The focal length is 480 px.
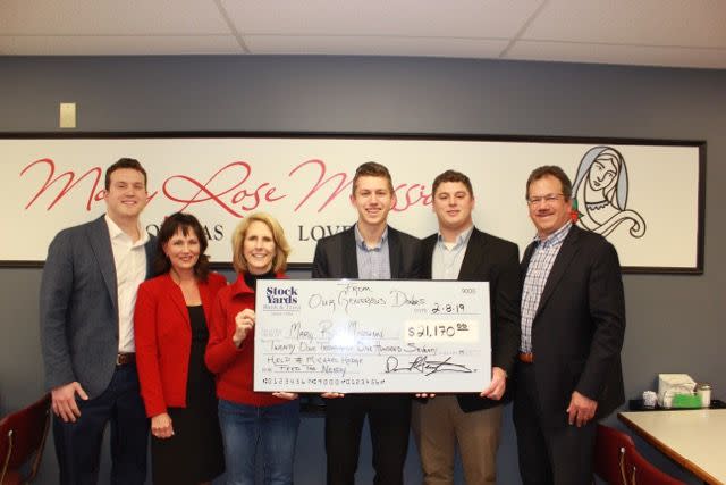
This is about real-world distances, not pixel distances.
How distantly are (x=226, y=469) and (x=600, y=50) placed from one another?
119 inches

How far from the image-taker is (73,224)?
2.81 metres

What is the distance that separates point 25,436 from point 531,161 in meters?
2.89

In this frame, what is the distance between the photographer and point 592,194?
2865mm

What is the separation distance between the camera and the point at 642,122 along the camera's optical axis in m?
2.90

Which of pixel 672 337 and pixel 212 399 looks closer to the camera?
pixel 212 399

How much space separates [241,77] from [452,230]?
1.59 metres

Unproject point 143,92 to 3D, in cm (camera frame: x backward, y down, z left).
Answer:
(-284, -89, 130)

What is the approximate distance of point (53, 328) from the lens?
2164mm

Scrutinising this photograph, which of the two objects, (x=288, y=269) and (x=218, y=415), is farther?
(x=288, y=269)

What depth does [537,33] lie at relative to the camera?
2.51 m

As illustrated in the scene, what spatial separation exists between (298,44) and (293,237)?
1.09 meters

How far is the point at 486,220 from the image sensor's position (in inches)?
112

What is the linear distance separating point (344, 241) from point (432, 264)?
440 mm

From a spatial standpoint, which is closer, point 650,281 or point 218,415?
point 218,415

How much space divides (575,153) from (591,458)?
5.53 ft

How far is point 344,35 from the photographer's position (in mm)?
2562

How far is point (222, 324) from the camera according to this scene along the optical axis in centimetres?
203

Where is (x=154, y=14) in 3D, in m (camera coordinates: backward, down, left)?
(-2.33, -1.11, 1.02)

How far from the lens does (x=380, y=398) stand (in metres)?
2.09

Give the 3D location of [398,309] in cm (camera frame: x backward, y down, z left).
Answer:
(-204, 29, -15)
